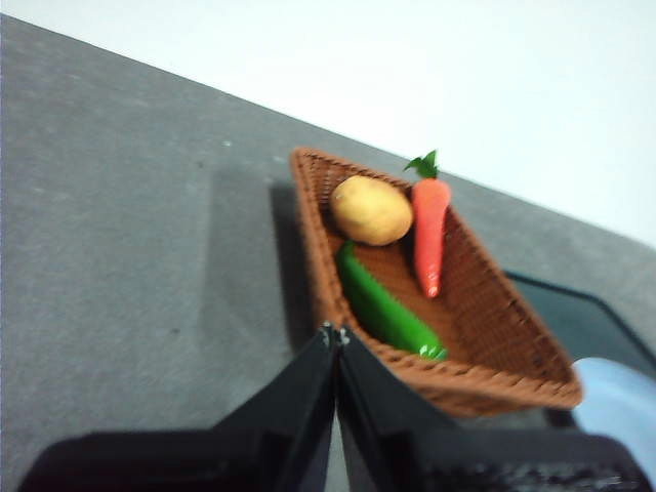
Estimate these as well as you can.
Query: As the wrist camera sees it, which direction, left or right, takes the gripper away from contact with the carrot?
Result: Left.
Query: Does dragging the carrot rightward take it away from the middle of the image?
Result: Yes.
